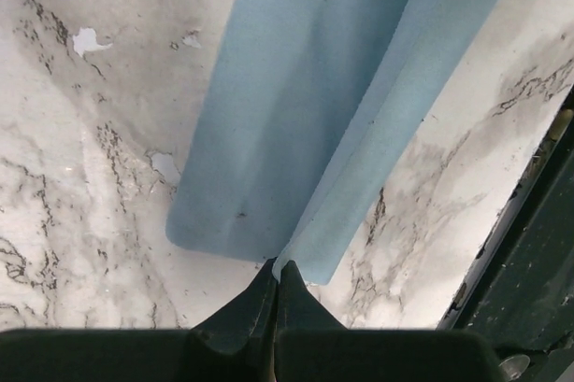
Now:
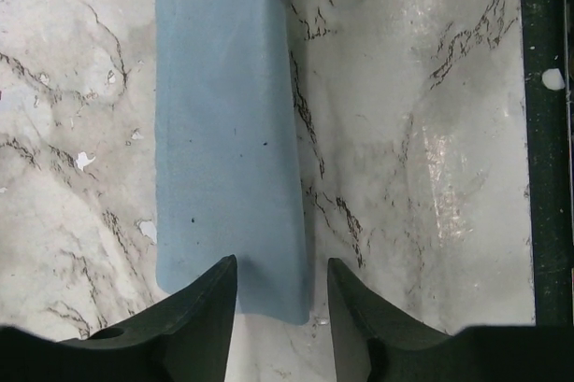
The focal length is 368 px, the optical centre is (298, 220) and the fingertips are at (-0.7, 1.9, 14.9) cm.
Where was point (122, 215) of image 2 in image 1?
[130, 137]
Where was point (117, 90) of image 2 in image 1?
out of view
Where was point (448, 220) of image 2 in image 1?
[445, 221]
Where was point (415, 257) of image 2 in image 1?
[410, 243]
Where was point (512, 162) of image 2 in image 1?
[504, 190]
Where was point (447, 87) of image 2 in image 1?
[503, 119]
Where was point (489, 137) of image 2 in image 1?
[503, 168]
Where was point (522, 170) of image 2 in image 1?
[505, 197]
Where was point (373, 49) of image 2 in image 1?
[478, 60]
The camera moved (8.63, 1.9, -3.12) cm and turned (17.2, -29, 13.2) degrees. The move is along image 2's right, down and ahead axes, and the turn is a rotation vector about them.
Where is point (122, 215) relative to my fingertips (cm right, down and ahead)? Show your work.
In image 1: (130, 137)
Lens distortion: small
With the camera's turn undone = (130, 137) rotated by (-17.2, 29, -13.2) degrees = (327, 268)
Shift in x = 327 - 122 = 205 px
Pixels from centre = 327 - 298 = 29 px
Depth = (focal length × move right - pixels from centre × move ahead) / shift = (368 × 8.63 - 29 × (-3.12)) / 205 = (3175.84 - (-90.48)) / 205 = 3266.32 / 205 = 15.9 cm
Right of the camera = (x - centre x) × depth / focal length = (122 - 298) × 15.9 / 368 = -7.6 cm
Down from the camera = (y - centre y) × depth / focal length = (215 - 220) × 15.9 / 368 = -0.2 cm
Offset = (right, down, depth) - fingertips = (-7.6, -0.2, 15.9) - (-0.7, 1.9, 14.9) = (-6.9, -2.1, 1.0) cm
Would the fingertips close on that exact spot? no
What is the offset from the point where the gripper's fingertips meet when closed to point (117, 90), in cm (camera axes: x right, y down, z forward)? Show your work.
In image 1: out of view, so can't triangulate
Estimated depth ≈ 14.6 cm
Right of the camera = (x - centre x) × depth / focal length = (117 - 298) × 14.6 / 368 = -7.2 cm
Down from the camera = (y - centre y) × depth / focal length = (90 - 220) × 14.6 / 368 = -5.2 cm
Offset = (right, down, depth) - fingertips = (-7.2, -5.2, 14.6) - (-0.7, 1.9, 14.9) = (-6.5, -7.1, -0.3) cm
Would the fingertips close on that exact spot? no
